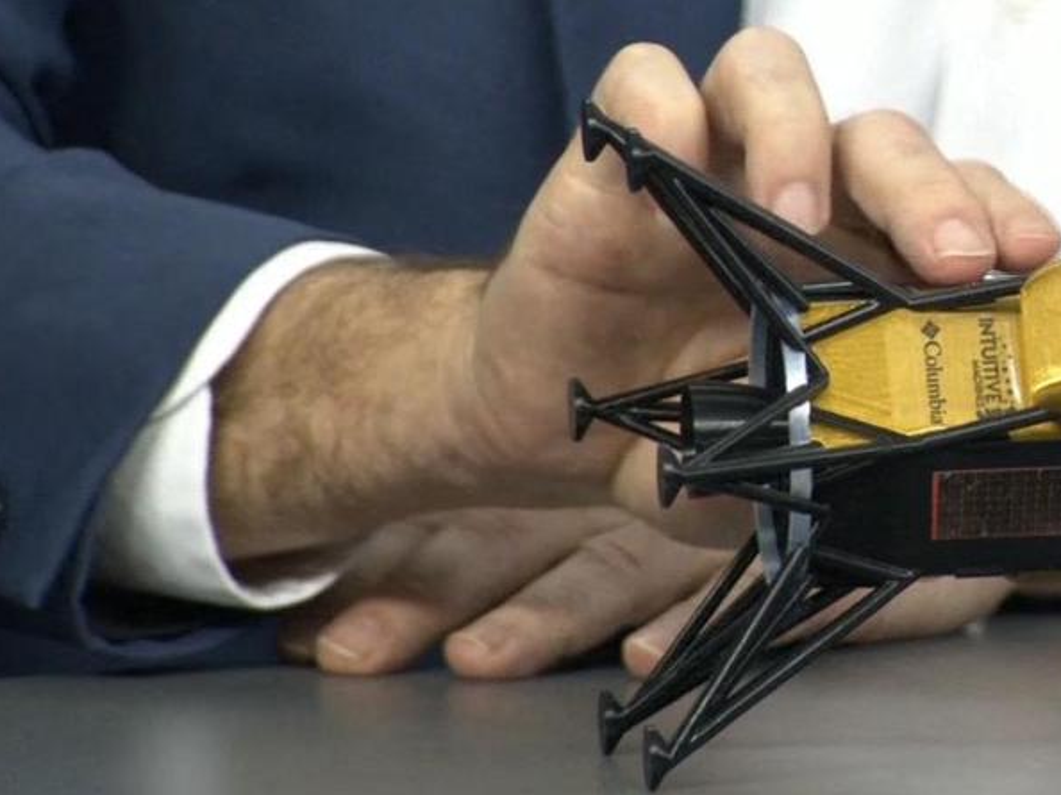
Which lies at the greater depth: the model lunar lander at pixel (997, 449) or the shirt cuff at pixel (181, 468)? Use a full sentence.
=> For the model lunar lander at pixel (997, 449) versus the shirt cuff at pixel (181, 468), the deeper object is the shirt cuff.
